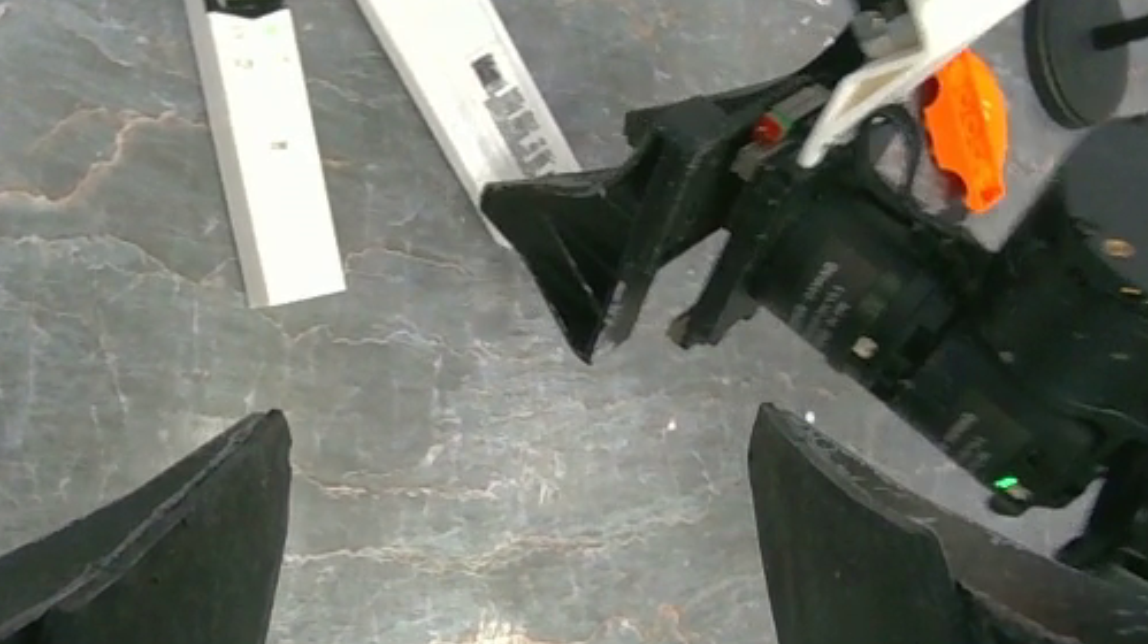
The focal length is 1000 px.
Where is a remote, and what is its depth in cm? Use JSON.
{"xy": [258, 125], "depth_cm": 33.3}
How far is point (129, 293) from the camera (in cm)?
33.3
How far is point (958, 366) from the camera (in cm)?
27.6
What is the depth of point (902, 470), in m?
0.570
